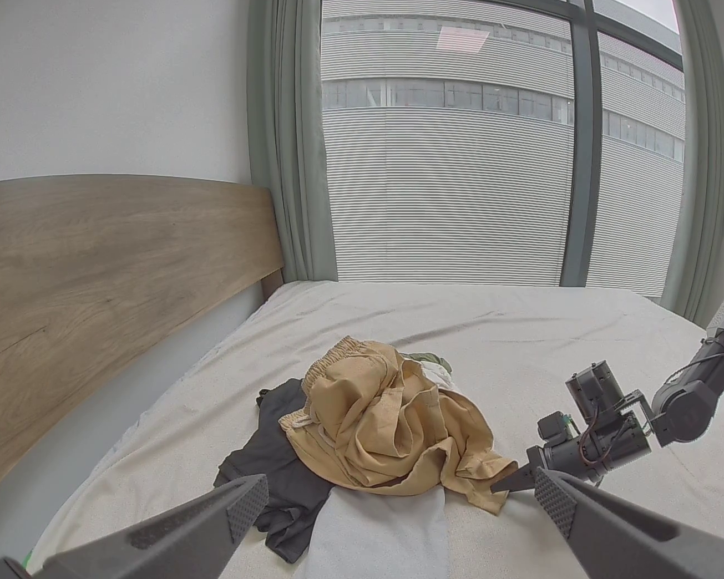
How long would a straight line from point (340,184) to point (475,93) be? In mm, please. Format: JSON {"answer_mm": 853}
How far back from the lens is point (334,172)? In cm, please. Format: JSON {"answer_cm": 145.6}
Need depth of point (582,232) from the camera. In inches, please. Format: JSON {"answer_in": 51.0}
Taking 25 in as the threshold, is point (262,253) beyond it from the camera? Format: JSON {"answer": true}
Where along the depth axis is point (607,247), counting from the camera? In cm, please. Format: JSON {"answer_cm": 130.9}
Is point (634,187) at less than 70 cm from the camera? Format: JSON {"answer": false}
